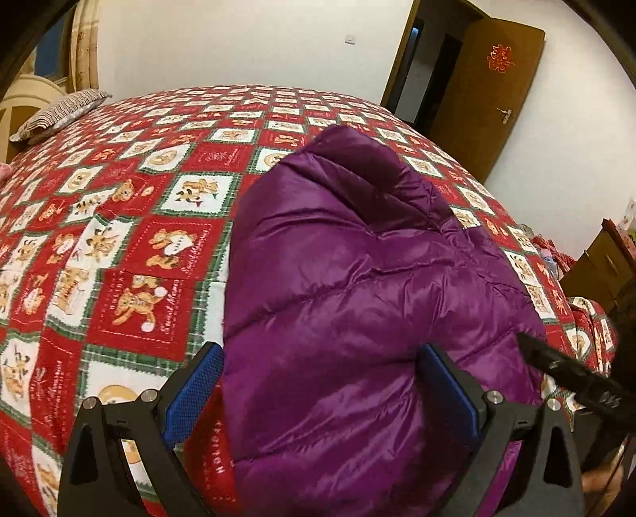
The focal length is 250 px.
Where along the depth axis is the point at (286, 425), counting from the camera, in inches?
around 3.4in

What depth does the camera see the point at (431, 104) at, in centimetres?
around 263.2cm

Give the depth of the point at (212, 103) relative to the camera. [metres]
around 0.537m

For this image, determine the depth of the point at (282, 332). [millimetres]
around 103mm

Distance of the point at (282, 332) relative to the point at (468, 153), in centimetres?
around 239.5cm

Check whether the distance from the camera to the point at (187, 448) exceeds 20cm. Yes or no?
no

